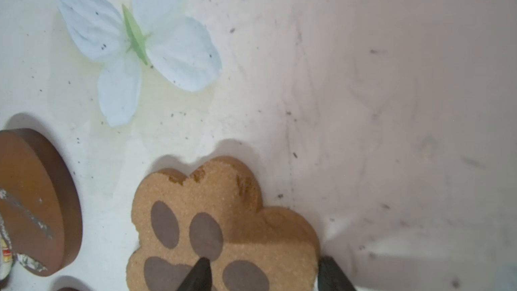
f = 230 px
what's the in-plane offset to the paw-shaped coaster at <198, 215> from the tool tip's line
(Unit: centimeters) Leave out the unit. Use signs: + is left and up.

(3.1, 0.8)

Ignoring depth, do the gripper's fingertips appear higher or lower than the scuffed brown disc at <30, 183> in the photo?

Lower

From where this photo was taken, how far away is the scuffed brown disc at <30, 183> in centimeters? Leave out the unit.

16.0

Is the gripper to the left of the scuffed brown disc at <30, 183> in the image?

No

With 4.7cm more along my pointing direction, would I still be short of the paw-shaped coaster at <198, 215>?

No

